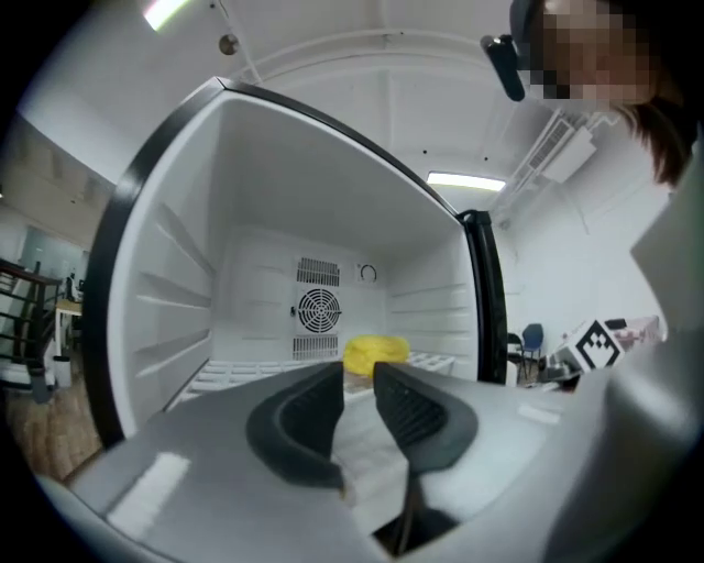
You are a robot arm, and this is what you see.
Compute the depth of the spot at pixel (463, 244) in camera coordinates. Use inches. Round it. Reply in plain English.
From the viewpoint of this photo, the spot at pixel (463, 244) is 11 in away.
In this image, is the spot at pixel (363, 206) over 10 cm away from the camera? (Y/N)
Y
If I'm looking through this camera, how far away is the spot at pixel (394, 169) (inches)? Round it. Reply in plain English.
The spot at pixel (394, 169) is at a depth of 7 in.
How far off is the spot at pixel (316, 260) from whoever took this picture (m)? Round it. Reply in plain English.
The range from the camera to the spot at pixel (316, 260) is 0.32 m.
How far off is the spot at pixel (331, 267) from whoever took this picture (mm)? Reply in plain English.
The range from the camera to the spot at pixel (331, 267) is 341 mm.
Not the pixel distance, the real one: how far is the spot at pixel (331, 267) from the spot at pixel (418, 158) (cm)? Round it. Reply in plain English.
The direct distance between the spot at pixel (331, 267) and the spot at pixel (418, 158) works out to 291 cm.
